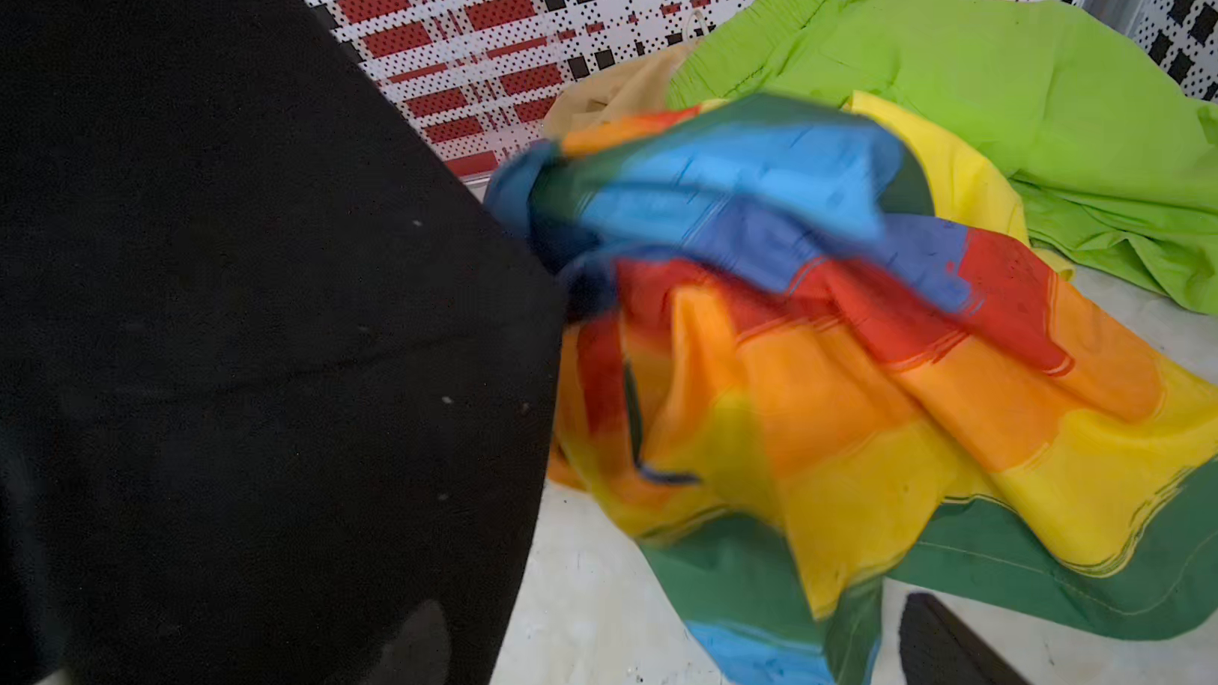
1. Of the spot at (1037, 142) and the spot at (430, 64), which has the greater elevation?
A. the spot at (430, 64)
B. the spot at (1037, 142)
A.
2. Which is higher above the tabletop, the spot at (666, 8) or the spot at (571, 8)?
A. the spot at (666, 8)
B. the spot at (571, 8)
B.
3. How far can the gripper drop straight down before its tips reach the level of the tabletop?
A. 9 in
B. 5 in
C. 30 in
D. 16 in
A.
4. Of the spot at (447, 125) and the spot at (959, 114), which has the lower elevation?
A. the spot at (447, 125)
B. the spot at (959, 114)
A.
